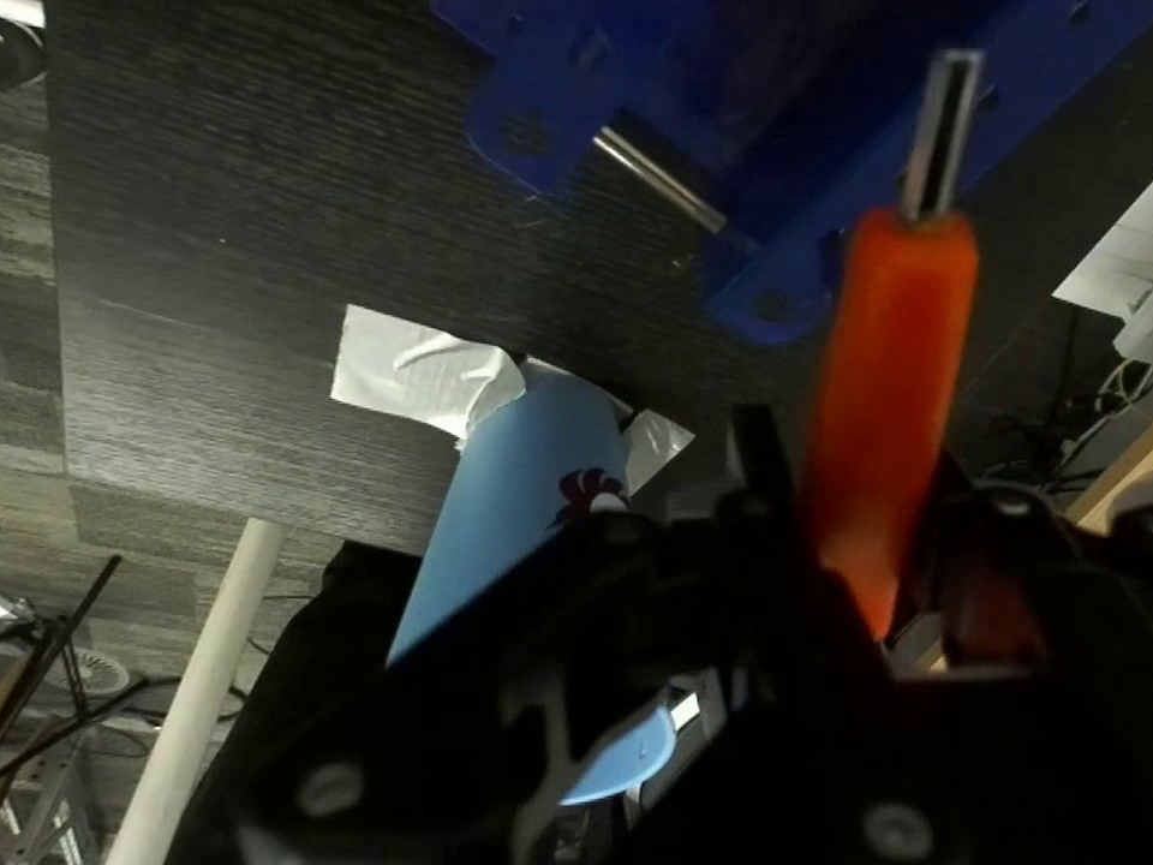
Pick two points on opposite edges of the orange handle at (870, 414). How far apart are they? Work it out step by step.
Physical span ≈ 1.9 cm
Edge pixels: (817, 403), (944, 431)
Apparent span = √((944 - 817)² + (431 - 403)²) = 130 px
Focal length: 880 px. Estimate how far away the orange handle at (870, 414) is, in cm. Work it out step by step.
Distance from the camera = focal length · physical span / apparent span = 880 · 1.9 / 130 = 12.9 cm
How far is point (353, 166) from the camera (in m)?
0.31
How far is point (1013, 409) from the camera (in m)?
1.65
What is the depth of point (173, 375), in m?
0.37
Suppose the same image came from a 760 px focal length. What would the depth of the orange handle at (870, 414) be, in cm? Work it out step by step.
Distance from the camera = focal length · physical span / apparent span = 760 · 1.9 / 130 = 11.1 cm
